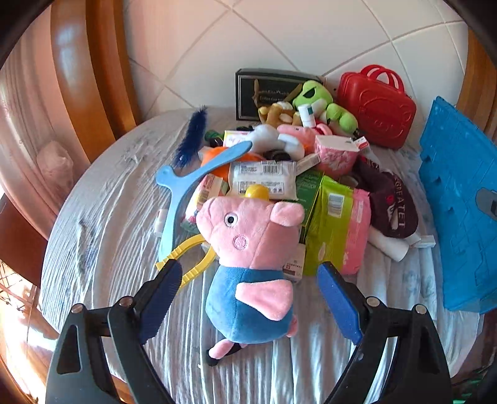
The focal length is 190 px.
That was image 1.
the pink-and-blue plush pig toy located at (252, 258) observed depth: 0.190 m
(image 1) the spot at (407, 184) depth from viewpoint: 0.429 m
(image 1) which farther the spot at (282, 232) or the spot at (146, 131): the spot at (146, 131)
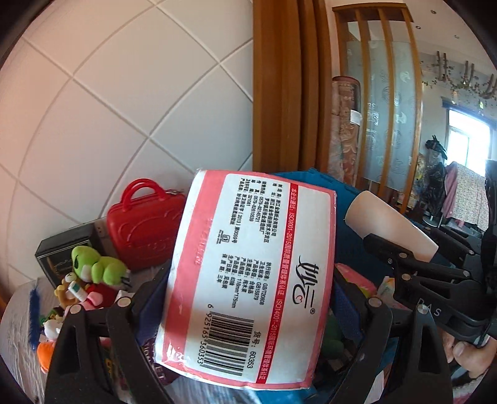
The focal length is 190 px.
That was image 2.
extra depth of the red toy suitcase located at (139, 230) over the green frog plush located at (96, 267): 0.130 m
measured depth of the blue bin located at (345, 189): 0.493 m
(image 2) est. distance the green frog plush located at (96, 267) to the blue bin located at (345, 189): 0.746 m
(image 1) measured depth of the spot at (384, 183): 0.300 m
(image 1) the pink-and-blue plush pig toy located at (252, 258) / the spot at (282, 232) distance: 0.040 m
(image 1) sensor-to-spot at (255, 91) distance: 0.518 m
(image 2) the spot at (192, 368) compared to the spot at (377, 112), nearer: the spot at (192, 368)
